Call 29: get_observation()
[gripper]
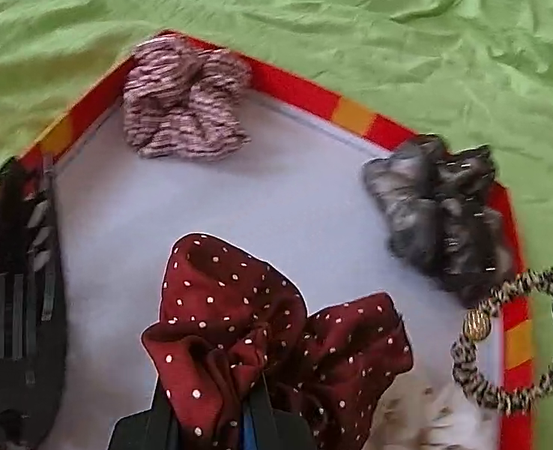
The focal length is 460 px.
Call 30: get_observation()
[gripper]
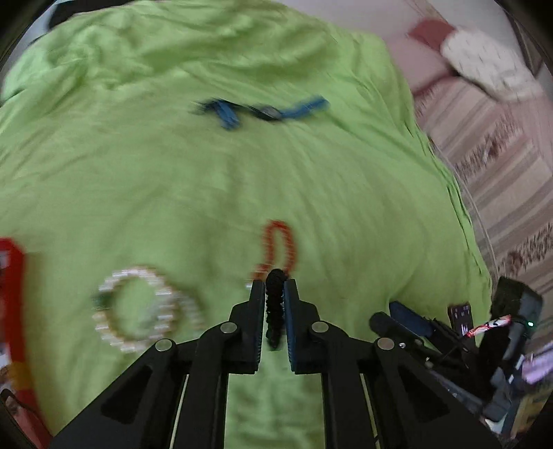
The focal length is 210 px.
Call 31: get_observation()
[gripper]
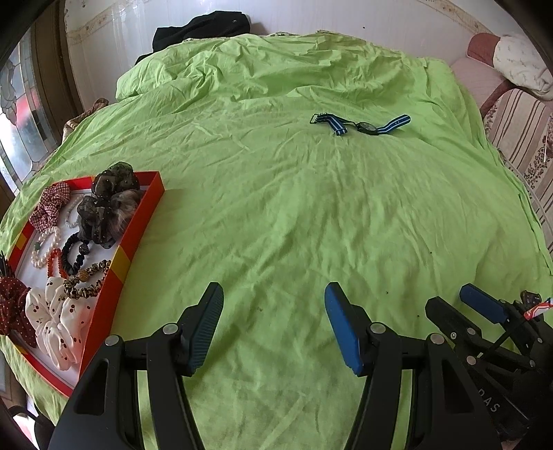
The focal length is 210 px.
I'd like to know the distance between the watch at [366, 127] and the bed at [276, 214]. Approximately 12.0 inches.
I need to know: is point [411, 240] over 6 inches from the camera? yep
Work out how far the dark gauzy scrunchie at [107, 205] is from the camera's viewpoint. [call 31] I'd say 6.8 inches.
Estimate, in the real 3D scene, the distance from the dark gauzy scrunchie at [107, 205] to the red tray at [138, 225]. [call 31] Just about 1.8 inches.
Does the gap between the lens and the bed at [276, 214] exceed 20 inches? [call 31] nope
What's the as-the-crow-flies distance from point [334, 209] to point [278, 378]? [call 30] I get 7.6 inches.
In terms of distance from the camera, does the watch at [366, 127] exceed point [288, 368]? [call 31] yep
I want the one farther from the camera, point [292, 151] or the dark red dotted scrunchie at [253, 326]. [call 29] The farther one is point [292, 151].
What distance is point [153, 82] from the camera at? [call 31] Its depth is about 16.9 inches.
